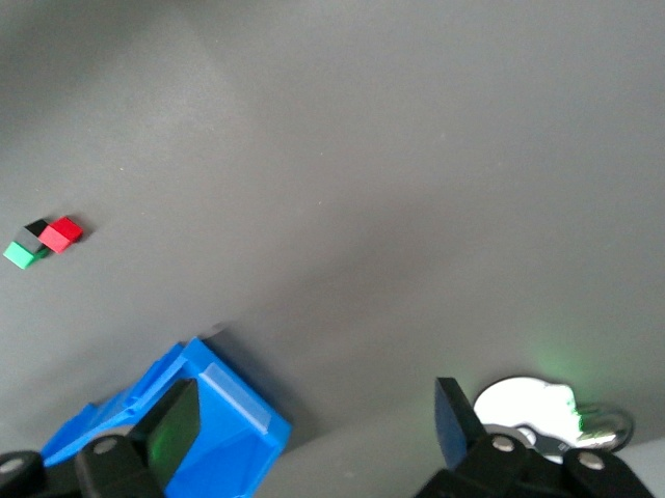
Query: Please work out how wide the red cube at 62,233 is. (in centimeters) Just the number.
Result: 5.1
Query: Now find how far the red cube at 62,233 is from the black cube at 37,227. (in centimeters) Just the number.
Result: 5.1
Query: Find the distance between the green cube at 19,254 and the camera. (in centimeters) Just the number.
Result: 62.1
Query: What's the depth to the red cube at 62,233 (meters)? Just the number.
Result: 0.606
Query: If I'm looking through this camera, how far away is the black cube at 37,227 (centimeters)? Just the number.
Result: 61.9
